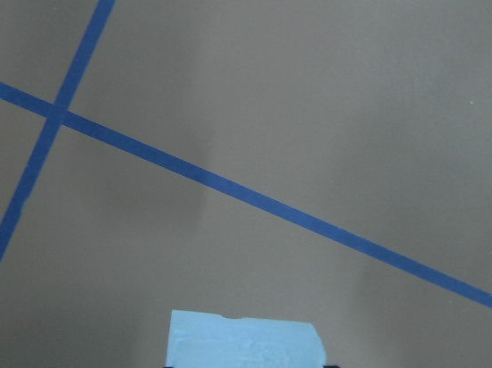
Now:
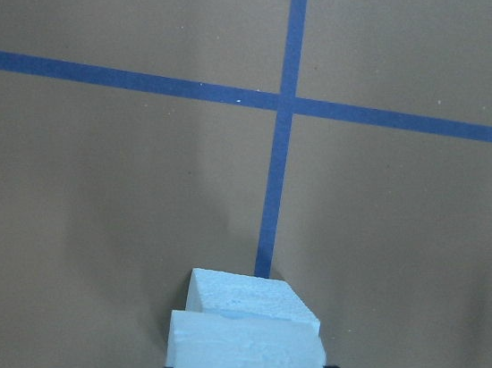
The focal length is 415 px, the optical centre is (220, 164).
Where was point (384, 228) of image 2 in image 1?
out of view
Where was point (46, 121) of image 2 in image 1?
[384, 297]
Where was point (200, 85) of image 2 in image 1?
[491, 296]
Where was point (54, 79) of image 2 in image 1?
[398, 269]
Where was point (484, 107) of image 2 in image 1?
out of view
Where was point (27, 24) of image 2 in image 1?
[394, 228]
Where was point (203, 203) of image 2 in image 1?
out of view
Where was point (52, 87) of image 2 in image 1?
[396, 274]
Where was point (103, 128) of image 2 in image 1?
[419, 311]
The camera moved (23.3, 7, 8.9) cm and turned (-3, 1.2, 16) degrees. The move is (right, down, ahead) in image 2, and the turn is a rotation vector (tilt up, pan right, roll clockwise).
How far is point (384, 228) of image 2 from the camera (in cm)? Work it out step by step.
Same point in image 1: out of view, so can't triangulate
Depth by eye ≈ 26.3 cm
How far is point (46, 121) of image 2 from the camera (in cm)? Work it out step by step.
Same point in image 1: (384, 297)
Lens distortion: small
Corrected for the turn = (384, 297) rotated by (3, -1.2, -16) degrees = (399, 225)
Disparity in x = 399 − 46 = 353 px
Pixels from centre = 399 − 220 = 179 px
Depth = (focal length × move right − pixels from centre × move ahead) ÷ disparity = (415 × 23.3 − 179 × 8.9) ÷ 353 = (9669.5 − 1593.1) ÷ 353 = 8076.4 ÷ 353 = 22.9 cm
